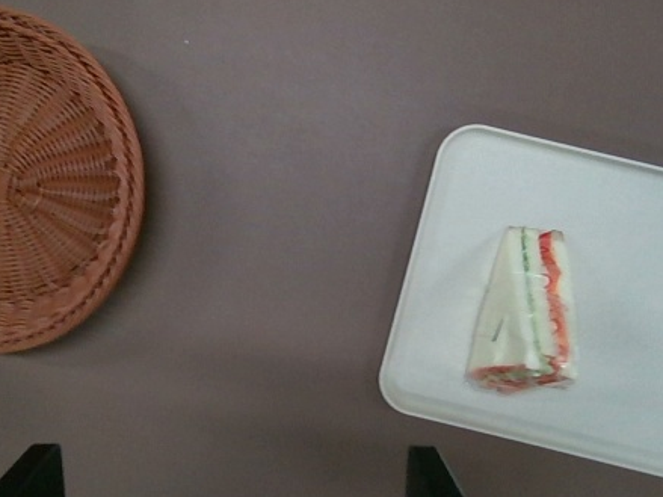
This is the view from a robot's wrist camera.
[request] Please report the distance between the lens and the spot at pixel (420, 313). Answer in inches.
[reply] approximately 21.0 inches
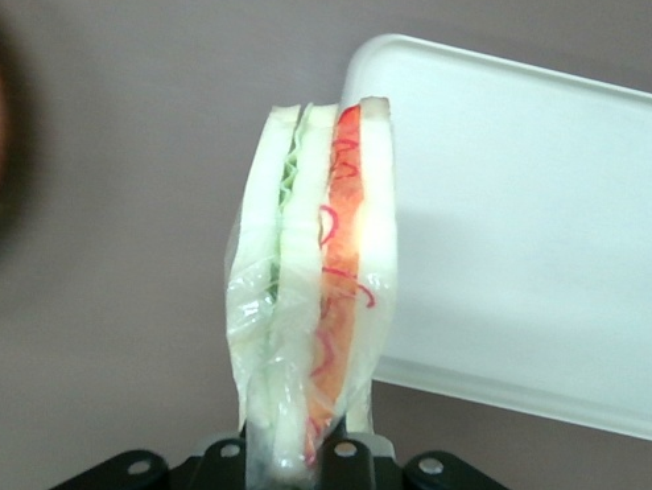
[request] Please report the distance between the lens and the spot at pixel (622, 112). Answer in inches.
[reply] approximately 15.0 inches
